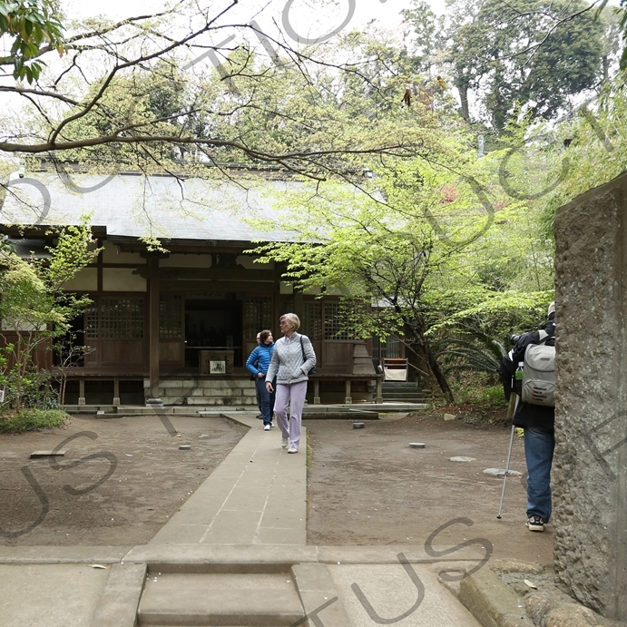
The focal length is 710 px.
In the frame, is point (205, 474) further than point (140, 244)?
No

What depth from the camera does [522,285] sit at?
12.4 m

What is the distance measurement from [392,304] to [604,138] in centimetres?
535

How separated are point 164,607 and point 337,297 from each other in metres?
12.8

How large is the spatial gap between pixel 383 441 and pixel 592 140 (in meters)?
4.72

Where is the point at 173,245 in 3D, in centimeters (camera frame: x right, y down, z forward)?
(-276, -133, 1387)

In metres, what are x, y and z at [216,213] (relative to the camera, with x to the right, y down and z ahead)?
(-2.08, -2.07, 15.07)

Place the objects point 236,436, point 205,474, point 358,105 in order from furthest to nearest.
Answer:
point 236,436 > point 358,105 > point 205,474

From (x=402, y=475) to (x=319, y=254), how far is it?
5.70 meters

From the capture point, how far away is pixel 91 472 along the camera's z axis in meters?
7.03

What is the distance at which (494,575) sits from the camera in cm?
391

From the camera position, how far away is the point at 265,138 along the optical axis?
7.00m

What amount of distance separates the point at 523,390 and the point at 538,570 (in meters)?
1.33

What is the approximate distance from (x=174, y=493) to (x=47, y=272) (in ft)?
23.0

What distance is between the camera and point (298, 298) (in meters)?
15.8

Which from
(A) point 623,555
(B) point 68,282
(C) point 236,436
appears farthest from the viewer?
(B) point 68,282

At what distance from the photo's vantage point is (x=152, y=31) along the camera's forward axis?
594 cm

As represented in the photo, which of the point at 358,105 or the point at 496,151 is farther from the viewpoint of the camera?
the point at 496,151

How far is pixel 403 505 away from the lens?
6.11 m

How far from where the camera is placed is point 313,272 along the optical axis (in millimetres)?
14345

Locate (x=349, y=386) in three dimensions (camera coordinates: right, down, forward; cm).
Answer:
(75, 164, 1604)

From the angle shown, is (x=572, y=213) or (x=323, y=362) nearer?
(x=572, y=213)

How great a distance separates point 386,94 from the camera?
25.3ft
